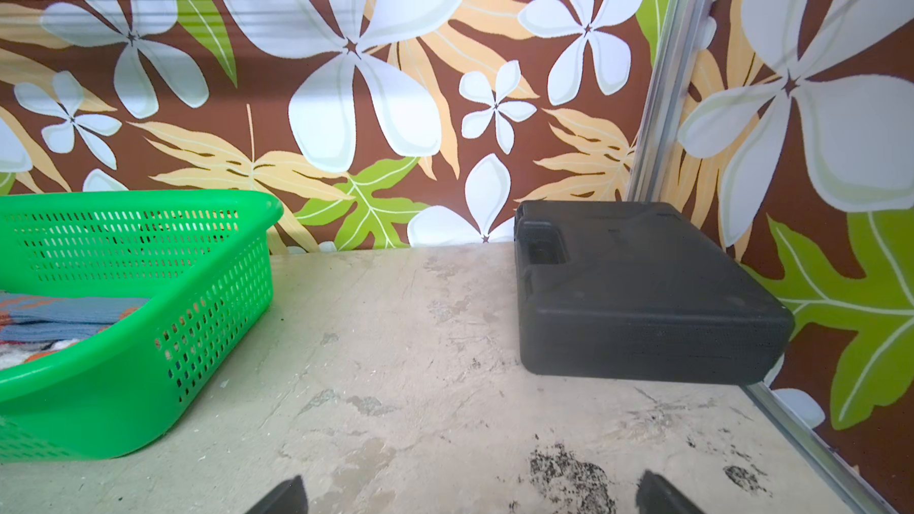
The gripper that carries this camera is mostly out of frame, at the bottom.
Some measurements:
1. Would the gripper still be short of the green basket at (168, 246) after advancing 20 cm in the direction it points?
Yes.
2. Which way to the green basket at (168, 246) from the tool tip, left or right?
Left.
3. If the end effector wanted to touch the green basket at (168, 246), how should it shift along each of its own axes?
Left 32.9 cm, then down 2.6 cm, then forward 29.2 cm.
